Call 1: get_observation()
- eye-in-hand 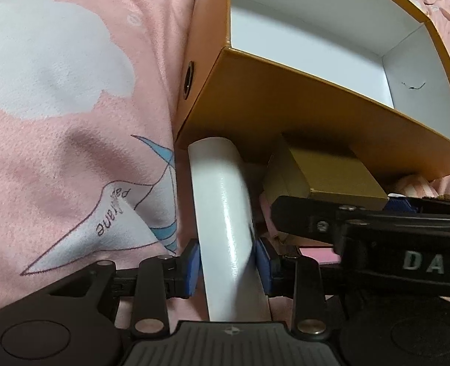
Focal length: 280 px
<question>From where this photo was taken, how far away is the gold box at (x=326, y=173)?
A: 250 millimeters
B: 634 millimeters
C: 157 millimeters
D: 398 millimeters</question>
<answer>C</answer>
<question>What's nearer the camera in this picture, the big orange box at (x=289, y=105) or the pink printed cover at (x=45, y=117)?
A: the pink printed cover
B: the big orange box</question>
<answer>A</answer>
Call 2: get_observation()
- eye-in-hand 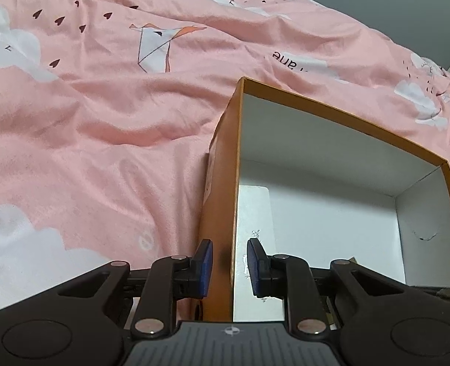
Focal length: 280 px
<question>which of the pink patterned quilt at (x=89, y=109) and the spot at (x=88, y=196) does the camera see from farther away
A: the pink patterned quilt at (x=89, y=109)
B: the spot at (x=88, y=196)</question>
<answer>A</answer>
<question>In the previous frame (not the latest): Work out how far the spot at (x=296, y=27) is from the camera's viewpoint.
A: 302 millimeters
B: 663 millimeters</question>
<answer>A</answer>
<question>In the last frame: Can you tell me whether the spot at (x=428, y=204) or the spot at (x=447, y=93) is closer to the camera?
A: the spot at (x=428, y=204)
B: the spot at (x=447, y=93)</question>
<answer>A</answer>
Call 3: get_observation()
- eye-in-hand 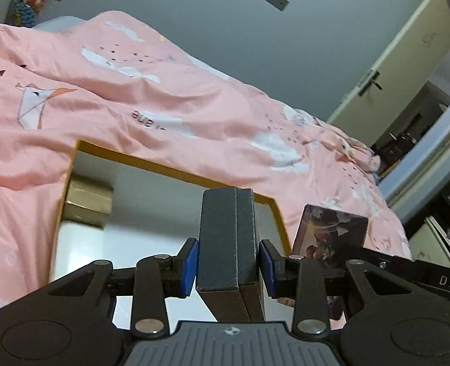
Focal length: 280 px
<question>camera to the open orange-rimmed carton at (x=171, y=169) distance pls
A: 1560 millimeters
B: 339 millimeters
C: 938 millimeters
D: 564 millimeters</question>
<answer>B</answer>
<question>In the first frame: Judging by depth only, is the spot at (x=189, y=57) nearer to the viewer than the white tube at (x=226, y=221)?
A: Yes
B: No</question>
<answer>B</answer>
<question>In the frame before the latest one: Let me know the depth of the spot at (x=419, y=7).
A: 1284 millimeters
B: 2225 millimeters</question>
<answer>A</answer>
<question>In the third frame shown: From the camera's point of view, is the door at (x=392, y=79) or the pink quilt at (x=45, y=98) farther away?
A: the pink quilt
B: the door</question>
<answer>B</answer>
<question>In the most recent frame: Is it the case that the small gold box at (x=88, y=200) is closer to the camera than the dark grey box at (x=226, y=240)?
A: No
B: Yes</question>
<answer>A</answer>
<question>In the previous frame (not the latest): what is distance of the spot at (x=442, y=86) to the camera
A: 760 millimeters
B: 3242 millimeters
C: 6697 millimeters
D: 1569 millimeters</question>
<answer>A</answer>
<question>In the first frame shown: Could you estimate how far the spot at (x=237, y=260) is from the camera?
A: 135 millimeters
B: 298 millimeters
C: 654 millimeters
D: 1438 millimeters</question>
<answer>A</answer>
